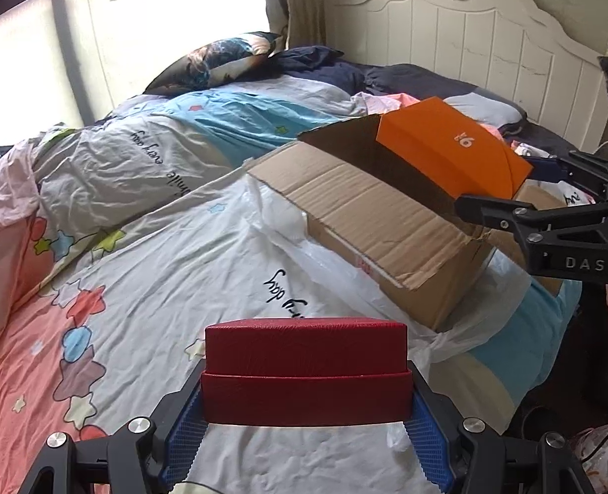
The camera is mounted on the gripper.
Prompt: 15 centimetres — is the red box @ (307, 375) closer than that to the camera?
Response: yes

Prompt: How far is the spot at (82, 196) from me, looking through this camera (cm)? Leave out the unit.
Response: 46.4

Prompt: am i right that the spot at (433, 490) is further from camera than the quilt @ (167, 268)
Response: no

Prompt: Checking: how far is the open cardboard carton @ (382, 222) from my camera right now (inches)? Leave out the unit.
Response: 9.2

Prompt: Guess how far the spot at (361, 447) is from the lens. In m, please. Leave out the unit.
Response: 0.239

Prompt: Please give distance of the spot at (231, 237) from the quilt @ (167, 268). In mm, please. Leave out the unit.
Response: 109

